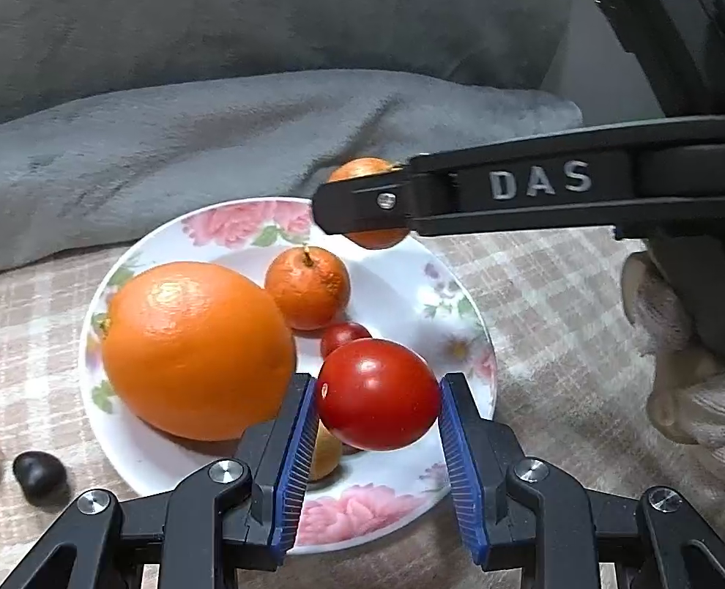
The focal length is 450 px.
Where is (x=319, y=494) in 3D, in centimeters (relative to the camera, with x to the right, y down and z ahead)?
(-1.6, 7.4, 15.5)

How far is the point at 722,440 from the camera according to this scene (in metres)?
0.096

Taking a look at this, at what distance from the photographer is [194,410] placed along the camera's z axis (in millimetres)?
139

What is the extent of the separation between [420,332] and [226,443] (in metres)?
0.105

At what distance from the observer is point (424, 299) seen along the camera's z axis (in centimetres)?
22.6

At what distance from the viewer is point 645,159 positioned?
0.068m

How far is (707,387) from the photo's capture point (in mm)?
99

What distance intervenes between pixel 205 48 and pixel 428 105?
6.45 inches

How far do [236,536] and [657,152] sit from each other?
0.101 meters

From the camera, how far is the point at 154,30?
0.210 m

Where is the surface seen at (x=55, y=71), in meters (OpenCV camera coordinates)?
(-0.181, -0.126, 0.193)

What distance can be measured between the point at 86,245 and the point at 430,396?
220 millimetres

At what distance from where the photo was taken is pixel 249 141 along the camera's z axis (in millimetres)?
263

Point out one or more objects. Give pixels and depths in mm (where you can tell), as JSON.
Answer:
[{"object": "red tomato", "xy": [377, 393], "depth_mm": 107}, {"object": "small tangerine", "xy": [307, 289], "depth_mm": 203}, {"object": "floral plate", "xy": [460, 297], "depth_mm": 220}, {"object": "cherry tomato", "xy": [344, 335]}]

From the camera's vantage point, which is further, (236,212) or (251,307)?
(236,212)

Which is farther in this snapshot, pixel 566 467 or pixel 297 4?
pixel 297 4

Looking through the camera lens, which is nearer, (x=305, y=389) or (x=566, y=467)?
(x=305, y=389)

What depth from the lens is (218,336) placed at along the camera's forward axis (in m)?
0.139
